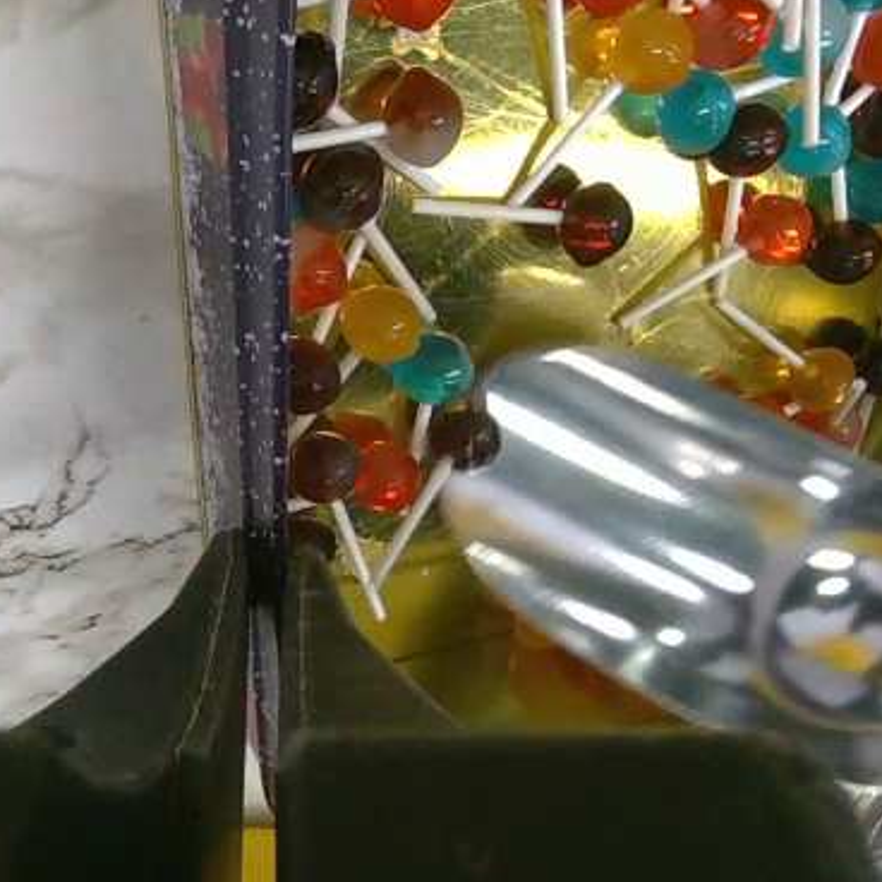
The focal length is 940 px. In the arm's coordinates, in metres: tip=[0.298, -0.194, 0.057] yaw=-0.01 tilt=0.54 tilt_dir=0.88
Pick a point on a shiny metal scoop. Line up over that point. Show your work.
Shiny metal scoop: pixel (760, 578)
Going straight down, the gripper lands at: (221, 468)
Error right in the image ≈ 0.091 m
Error up in the image ≈ -0.018 m
Image right, in the arm's axes = (cos(yaw), sin(yaw)) = (cos(-0.01), sin(-0.01)) = (1.000, -0.010)
Image up, in the arm's axes = (-sin(yaw), cos(yaw)) = (0.010, 1.000)
Move = error right × image right + error up × image up = 0.091 × (1.000, -0.010) + (-0.018) × (0.010, 1.000) = (0.091, -0.019) m
New position = tip + move = (0.298, -0.194) + (0.091, -0.019) = (0.389, -0.213) m
Length of the move = √(0.091² + (-0.019)²) = 0.093 m
Already lined up (within 0.02 m)? 0.093 ≥ 0.02, so no
